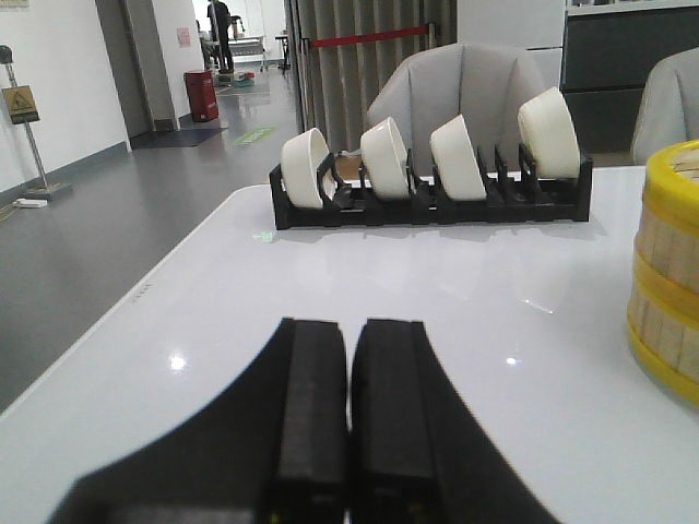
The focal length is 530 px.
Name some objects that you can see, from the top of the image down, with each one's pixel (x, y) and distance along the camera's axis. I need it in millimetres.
light gray chair: [488, 84], 1451 mm
light gray chair: [668, 110], 941 mm
white cup: [545, 123], 646 mm
white cup: [383, 151], 693 mm
white cup: [452, 151], 668 mm
white cup: [301, 156], 703 mm
black cup rack: [508, 199], 694 mm
yellow bamboo steamer: [663, 307], 370 mm

